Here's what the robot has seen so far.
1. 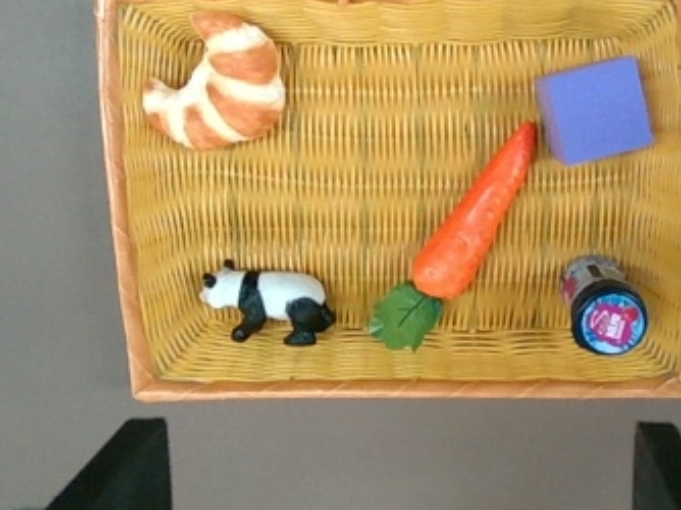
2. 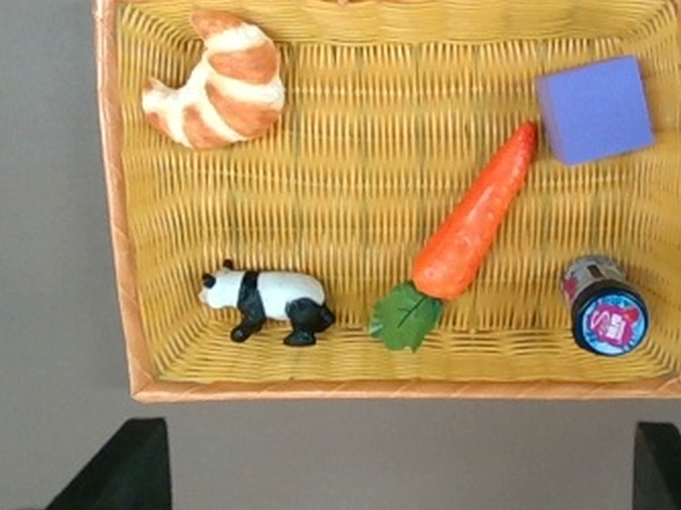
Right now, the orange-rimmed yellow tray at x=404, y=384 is 391 millimetres from the gripper tips.
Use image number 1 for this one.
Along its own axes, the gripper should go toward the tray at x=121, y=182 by 215 millimetres left and 21 millimetres up.
